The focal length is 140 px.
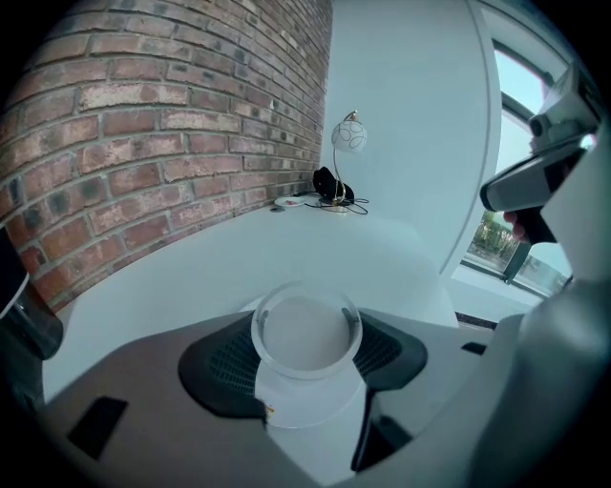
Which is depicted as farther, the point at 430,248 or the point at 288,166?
the point at 430,248

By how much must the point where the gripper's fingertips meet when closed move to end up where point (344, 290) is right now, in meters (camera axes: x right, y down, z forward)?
(0.055, 0.024, 0.116)

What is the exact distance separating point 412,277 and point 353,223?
283 millimetres

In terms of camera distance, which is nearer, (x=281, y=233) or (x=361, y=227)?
(x=281, y=233)

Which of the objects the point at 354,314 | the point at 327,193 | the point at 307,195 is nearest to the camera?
the point at 354,314

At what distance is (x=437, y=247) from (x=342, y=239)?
911 millimetres

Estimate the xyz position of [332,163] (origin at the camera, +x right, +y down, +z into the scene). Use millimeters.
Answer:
(179, -533, 881)

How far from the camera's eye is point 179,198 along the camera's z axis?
271mm

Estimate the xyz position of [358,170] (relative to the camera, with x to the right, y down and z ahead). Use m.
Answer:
(0.333, -0.464, 0.826)

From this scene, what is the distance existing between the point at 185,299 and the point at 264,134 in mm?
543

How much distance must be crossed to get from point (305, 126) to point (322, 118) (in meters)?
0.242

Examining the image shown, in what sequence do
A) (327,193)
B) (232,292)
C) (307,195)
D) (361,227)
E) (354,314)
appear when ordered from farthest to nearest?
(307,195), (327,193), (361,227), (232,292), (354,314)

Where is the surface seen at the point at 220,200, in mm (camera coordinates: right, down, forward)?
(-251, -125, 378)

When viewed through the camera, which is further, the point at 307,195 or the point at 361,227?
the point at 307,195

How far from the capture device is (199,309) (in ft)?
0.540

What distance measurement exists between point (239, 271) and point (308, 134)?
79.2cm

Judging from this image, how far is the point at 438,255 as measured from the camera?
2.653ft

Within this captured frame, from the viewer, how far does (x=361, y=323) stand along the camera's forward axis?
2.81 inches

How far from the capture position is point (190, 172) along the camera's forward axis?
27.2cm

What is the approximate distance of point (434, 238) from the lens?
78.1 centimetres

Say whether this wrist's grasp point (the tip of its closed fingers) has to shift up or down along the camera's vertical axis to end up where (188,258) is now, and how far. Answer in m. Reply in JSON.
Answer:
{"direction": "up", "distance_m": 0.021}

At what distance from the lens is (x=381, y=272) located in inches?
10.70

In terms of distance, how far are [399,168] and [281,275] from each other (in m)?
0.919

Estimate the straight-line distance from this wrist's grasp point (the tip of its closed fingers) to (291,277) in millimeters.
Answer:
137

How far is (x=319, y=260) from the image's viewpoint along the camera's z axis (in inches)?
11.44

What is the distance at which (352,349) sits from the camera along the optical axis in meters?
0.064

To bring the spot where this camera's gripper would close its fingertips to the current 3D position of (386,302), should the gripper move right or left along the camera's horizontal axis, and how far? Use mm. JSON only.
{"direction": "right", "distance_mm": 121}
